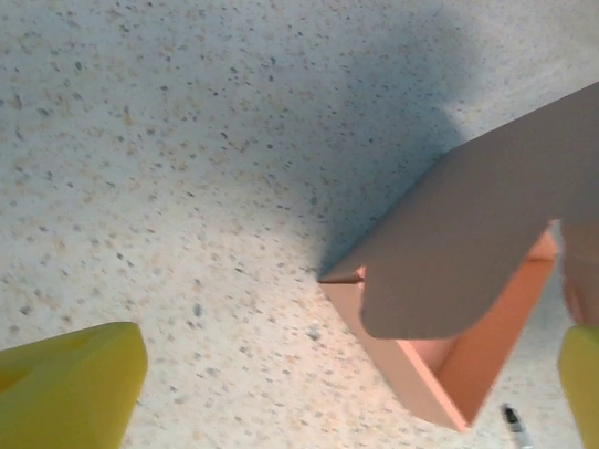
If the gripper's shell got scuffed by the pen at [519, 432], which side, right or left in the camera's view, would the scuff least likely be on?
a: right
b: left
b
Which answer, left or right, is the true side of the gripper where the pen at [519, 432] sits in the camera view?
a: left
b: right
b
